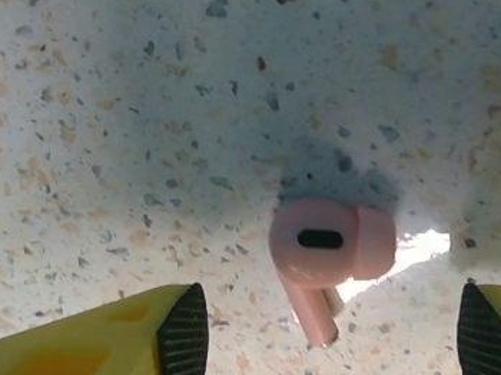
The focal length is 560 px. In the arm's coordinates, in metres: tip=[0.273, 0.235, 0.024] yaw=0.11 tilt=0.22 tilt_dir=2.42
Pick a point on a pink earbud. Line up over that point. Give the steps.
Pink earbud: pixel (324, 242)
Where the gripper would land: (334, 304)
Error right in the picture ≈ -0.002 m
Error up in the picture ≈ 0.012 m
Picture right, in the arm's axes = (cos(yaw), sin(yaw)) = (cos(0.11), sin(0.11)) = (0.994, 0.110)
Picture up, in the arm's axes = (-sin(yaw), cos(yaw)) = (-0.110, 0.994)
Move = error right × picture right + error up × picture up = -0.002 × (0.994, 0.110) + 0.012 × (-0.110, 0.994) = (-0.003, 0.012) m
Goal = tip + move = (0.273, 0.235) + (-0.003, 0.012) = (0.270, 0.247) m
Length of the move = √((-0.003)² + 0.012²) = 0.012 m
Lined up before moving (within 0.02 m)? 0.012 < 0.02, so yes
